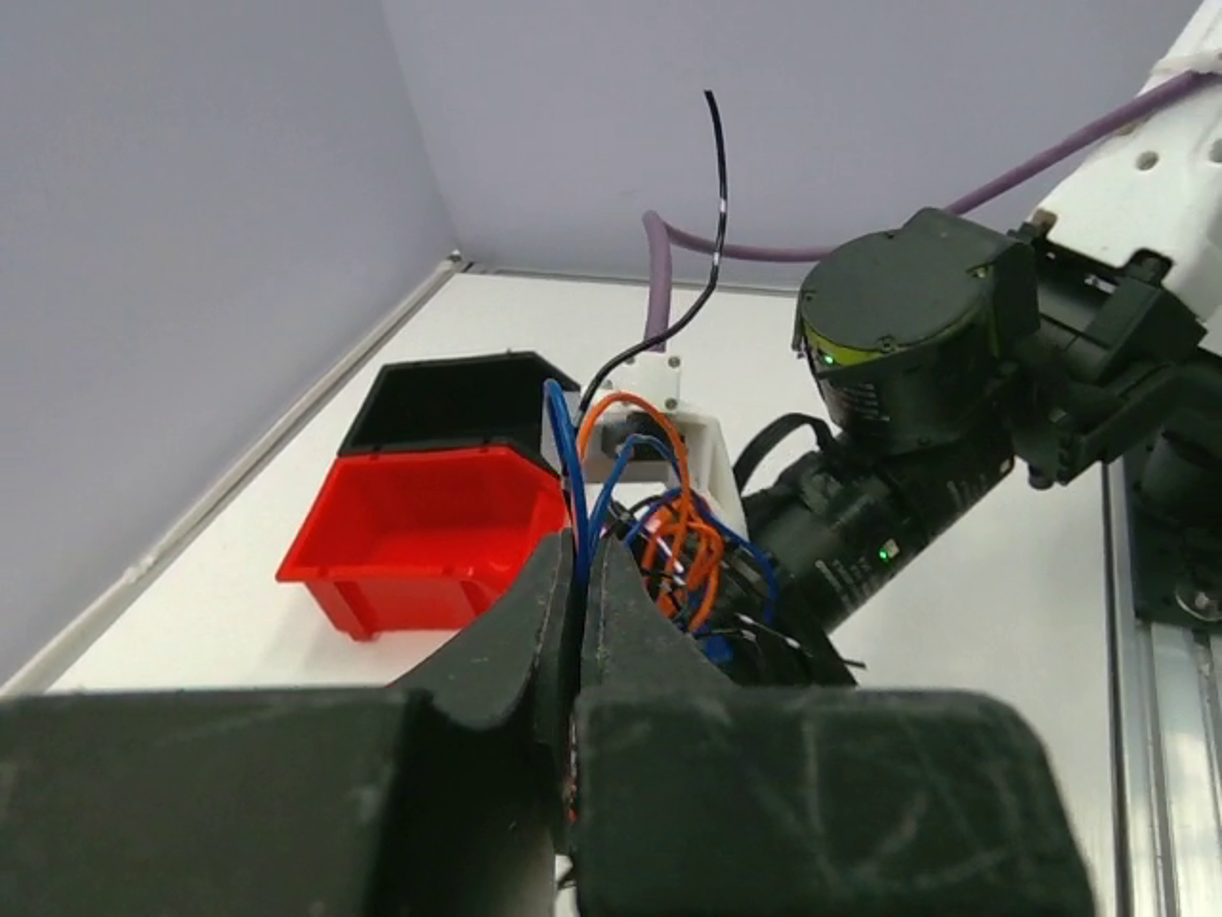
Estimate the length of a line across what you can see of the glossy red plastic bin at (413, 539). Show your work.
Real size ≈ 13.1 cm
Edges: (415, 453), (427, 628)
Size in the image = √((427 - 415)² + (628 - 453)²) = 175 px
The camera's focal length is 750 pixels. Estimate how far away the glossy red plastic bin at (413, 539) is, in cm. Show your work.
Distance = focal length · real size / size in the image = 750 · 13.1 / 175 = 56.1 cm
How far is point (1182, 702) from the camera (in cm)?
41.8
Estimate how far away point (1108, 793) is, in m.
0.39
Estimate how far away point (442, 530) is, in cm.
61.0
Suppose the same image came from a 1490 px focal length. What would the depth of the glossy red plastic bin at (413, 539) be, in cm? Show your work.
Distance = focal length · real size / size in the image = 1490 · 13.1 / 175 = 111.5 cm
